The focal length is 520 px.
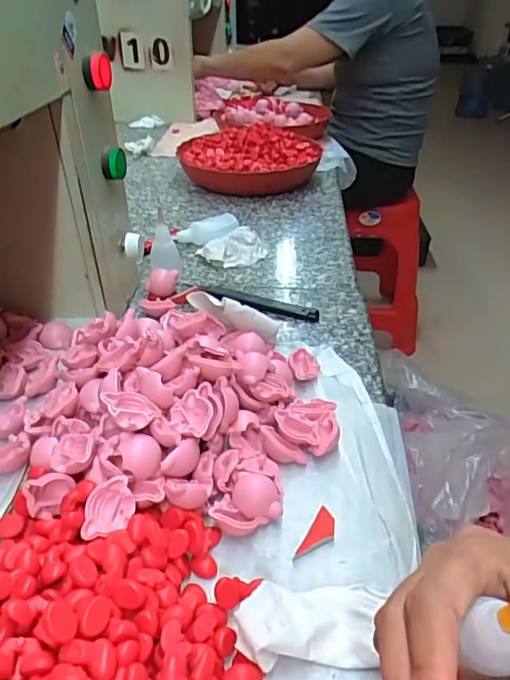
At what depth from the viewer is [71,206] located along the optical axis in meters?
0.431

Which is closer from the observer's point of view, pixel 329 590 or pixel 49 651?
pixel 49 651

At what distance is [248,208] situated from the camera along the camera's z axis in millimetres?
803

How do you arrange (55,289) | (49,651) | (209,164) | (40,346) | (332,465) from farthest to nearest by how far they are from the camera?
(209,164) > (55,289) > (40,346) > (332,465) > (49,651)

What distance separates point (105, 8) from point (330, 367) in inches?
42.17

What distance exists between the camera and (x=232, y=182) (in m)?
0.820

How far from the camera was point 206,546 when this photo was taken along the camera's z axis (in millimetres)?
304

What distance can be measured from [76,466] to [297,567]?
144 mm

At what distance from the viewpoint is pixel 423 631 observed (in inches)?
6.64

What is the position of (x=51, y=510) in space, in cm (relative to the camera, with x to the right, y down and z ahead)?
(-12.2, 10.3, 31.2)

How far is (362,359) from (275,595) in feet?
0.826

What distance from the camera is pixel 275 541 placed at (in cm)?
31.8

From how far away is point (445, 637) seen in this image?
0.167 meters

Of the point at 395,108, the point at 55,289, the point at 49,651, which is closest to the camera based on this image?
the point at 49,651

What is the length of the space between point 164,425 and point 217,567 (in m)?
0.092

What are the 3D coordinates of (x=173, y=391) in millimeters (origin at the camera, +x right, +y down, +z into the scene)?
(-55, 35, 351)

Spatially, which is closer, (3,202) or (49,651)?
(49,651)

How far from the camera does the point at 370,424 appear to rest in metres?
0.396

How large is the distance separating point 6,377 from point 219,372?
178 mm

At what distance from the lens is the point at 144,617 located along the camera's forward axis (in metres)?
0.250

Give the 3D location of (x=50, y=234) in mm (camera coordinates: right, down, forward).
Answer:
(-182, -94, 462)

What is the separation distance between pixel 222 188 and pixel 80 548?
0.661 meters

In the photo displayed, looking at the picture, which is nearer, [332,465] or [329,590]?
[329,590]
